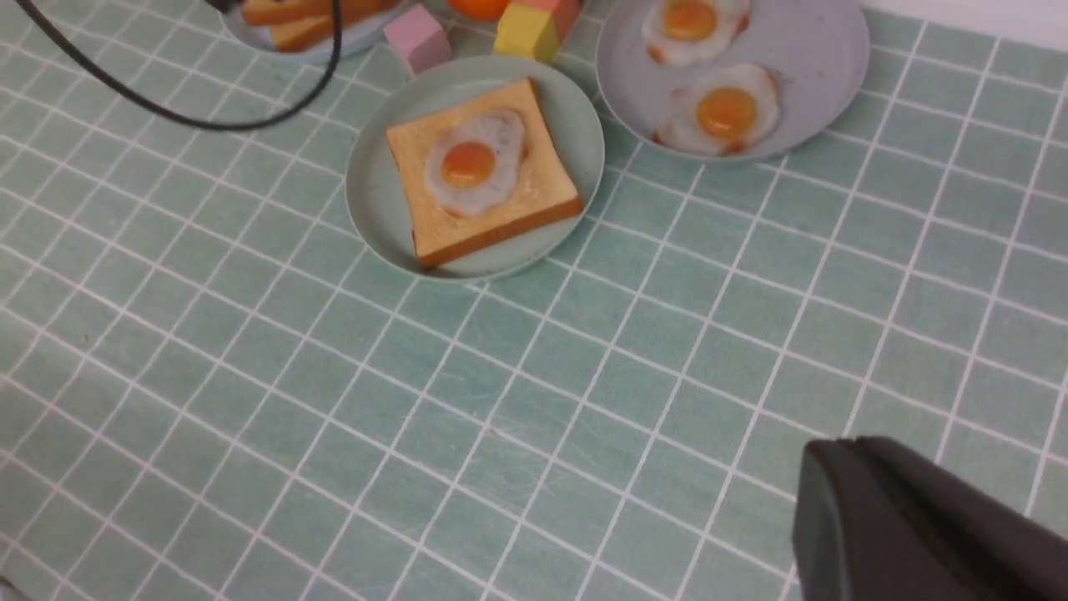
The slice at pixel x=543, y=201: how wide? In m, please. 0.109 meters.
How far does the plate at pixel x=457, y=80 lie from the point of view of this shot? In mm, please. 578 millimeters.
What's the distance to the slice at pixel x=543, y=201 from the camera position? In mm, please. 508 millimeters.
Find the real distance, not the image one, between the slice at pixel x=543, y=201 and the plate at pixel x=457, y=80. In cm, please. 14.1 centimeters.
